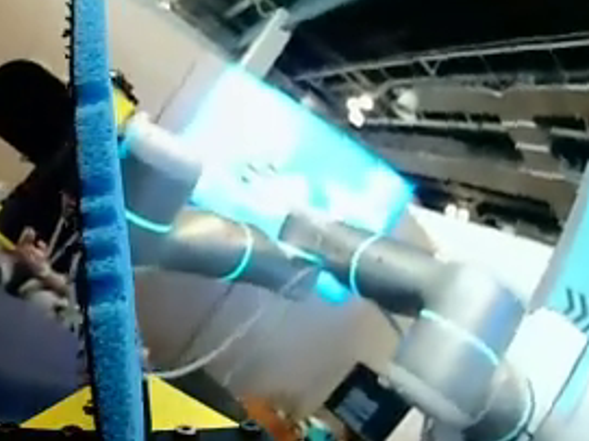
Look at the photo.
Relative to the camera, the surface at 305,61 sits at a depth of 6.74 metres.
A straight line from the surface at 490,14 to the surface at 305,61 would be 3.24 metres long.
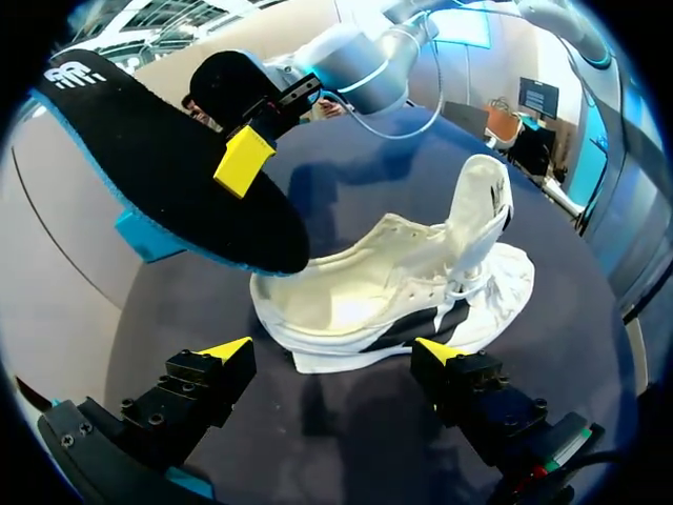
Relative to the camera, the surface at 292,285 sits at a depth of 0.18 metres.
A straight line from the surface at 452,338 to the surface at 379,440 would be 0.12 metres long.
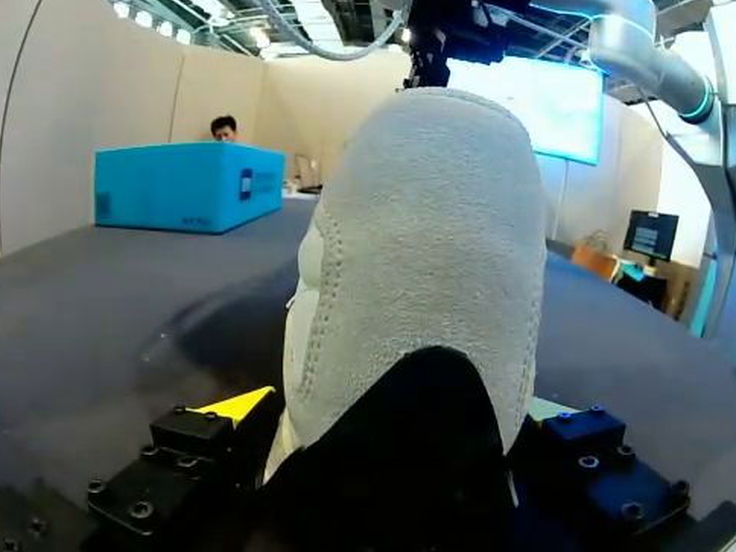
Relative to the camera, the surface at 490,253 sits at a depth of 0.07 metres.
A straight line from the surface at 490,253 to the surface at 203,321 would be 0.20 metres long.
